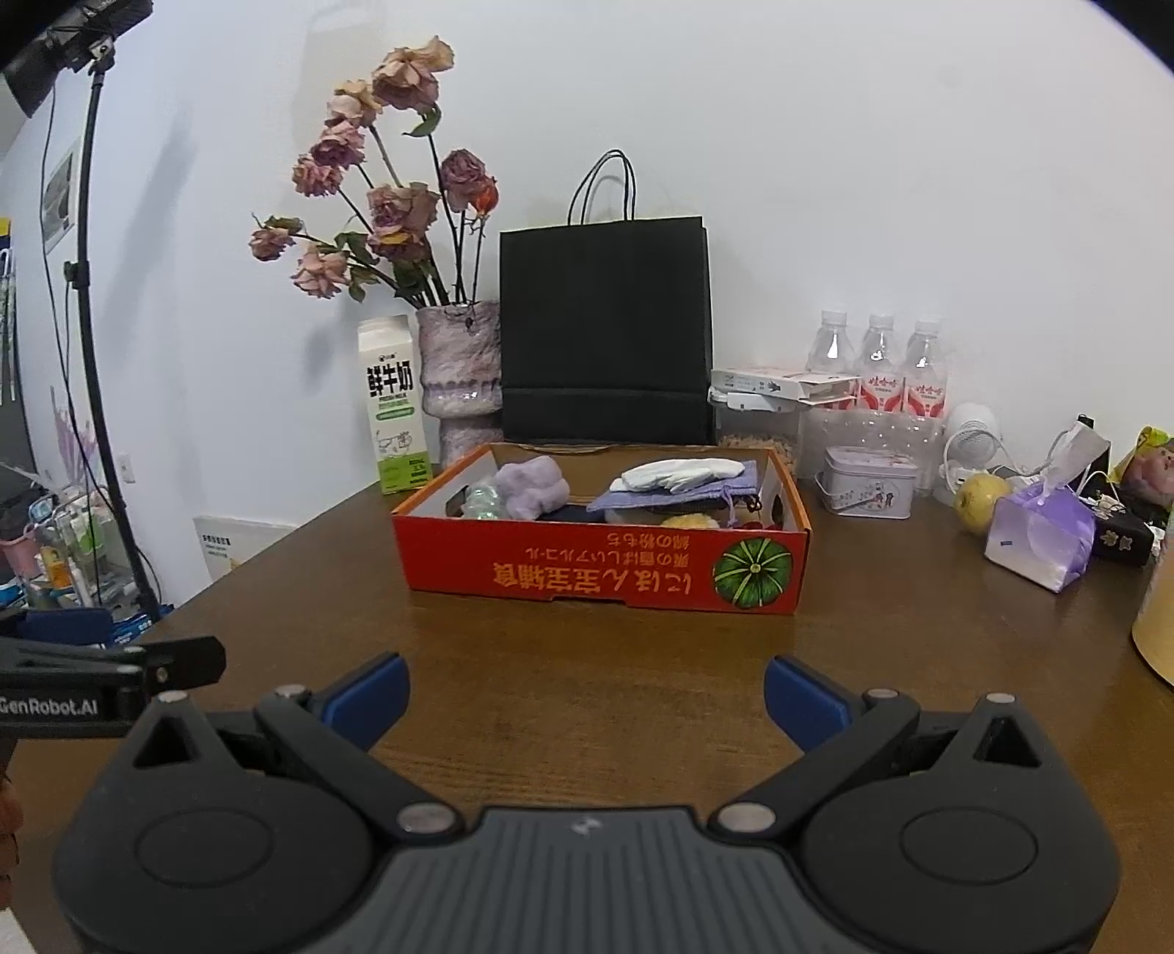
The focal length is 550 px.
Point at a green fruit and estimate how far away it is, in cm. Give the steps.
Pixel: (752, 574)
Edge pixels: (712, 573), (791, 573)
Size in the image = 791 − 712 = 79 px
Real size ≈ 5.9 cm
Distance = focal length × real size ÷ size in the image = 550 × 5.9 ÷ 79 = 41.1 cm
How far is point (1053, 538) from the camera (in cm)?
38.0
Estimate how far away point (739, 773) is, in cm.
26.1
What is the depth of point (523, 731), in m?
0.301
